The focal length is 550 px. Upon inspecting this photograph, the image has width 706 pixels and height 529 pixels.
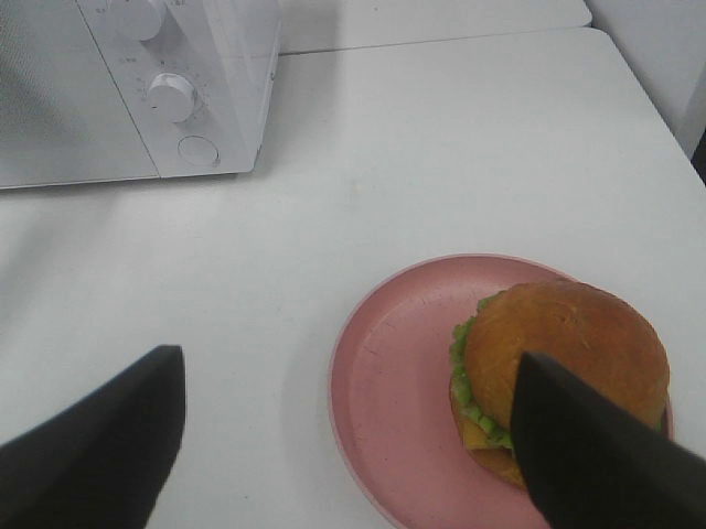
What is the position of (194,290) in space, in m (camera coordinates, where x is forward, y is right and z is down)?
(0.457, -0.131, 0.038)

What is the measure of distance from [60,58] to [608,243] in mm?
461

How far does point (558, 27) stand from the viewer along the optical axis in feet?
2.162

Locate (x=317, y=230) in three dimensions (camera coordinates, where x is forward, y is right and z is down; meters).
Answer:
(0.486, -0.032, -0.012)

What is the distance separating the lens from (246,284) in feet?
1.492

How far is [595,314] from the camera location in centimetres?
26.9

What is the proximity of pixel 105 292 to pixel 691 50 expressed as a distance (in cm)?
56.2

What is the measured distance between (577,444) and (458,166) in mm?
444

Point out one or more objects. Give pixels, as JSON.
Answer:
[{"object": "burger", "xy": [563, 357]}]

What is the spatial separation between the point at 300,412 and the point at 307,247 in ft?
0.493

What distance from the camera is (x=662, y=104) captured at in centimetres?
56.2

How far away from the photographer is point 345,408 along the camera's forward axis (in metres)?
0.356

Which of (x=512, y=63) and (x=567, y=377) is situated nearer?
(x=567, y=377)

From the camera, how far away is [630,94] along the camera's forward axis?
56.3 centimetres

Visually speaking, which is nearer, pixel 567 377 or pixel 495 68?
pixel 567 377

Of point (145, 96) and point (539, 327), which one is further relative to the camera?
point (145, 96)

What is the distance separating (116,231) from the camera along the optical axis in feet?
1.690

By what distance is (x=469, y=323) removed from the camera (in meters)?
0.330
